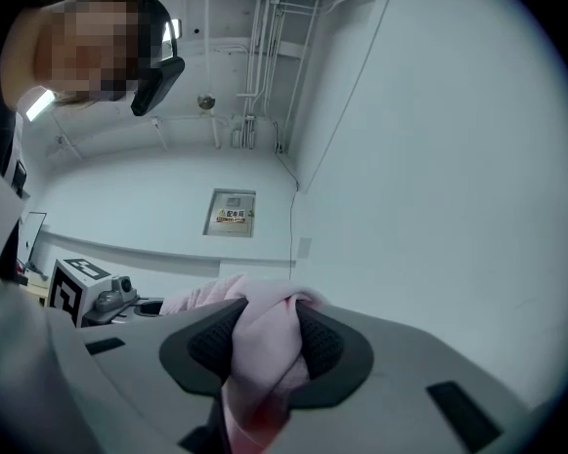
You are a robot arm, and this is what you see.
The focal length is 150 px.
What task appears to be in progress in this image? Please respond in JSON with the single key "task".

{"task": "handling a piece of pale pink fabric with the gripper"}

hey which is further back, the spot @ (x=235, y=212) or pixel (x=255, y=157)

pixel (x=255, y=157)

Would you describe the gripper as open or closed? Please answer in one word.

Closed

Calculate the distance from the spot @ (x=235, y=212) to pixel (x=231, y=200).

about 0.5 feet

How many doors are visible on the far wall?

There is one door visible on the far wall.

